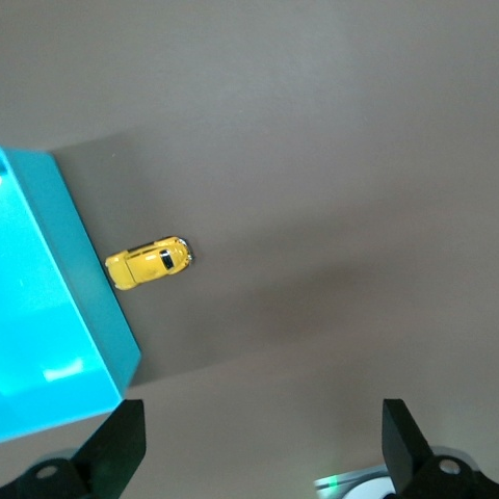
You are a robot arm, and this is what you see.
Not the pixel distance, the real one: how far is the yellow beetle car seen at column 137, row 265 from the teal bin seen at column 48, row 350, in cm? About 21 cm apart.
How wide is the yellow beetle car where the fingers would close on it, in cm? Somewhere near 4 cm.
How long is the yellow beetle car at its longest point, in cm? 11 cm or so.
